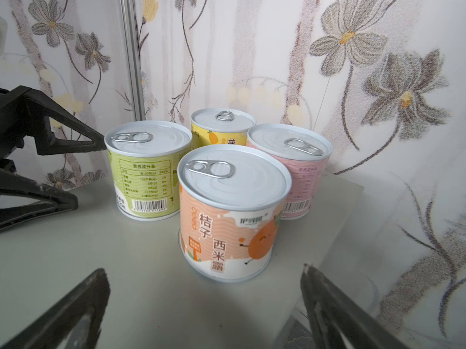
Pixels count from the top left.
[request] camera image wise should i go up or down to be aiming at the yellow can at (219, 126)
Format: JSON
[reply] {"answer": "up"}
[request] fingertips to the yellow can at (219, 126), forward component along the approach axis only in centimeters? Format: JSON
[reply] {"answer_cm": 14.7}
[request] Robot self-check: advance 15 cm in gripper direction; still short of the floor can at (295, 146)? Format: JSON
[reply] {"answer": false}
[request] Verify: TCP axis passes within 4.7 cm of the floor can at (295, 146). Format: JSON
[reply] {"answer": false}
